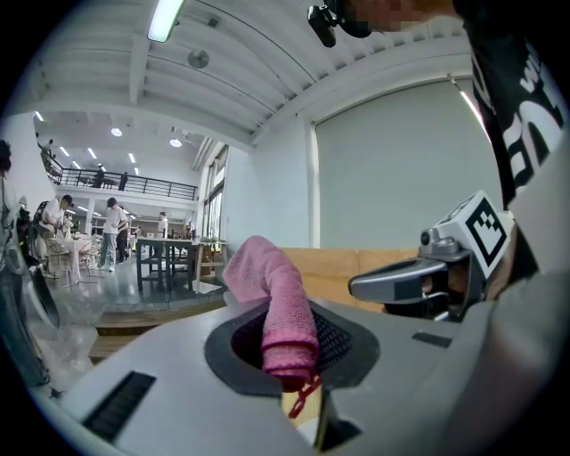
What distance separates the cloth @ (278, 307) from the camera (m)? The estimated depth of the cloth @ (278, 307) from the camera is 0.074 metres.
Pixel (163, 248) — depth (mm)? The range from the camera to pixel (163, 248) is 1582 millimetres.
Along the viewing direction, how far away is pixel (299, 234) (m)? The z-distance from the camera to pixel (299, 234) is 1.346 metres.
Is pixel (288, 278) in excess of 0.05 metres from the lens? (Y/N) Y
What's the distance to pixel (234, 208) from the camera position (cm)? Seen from the camera, pixel (234, 208) lies at a depth of 246.8 centimetres.
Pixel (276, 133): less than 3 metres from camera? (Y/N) Y
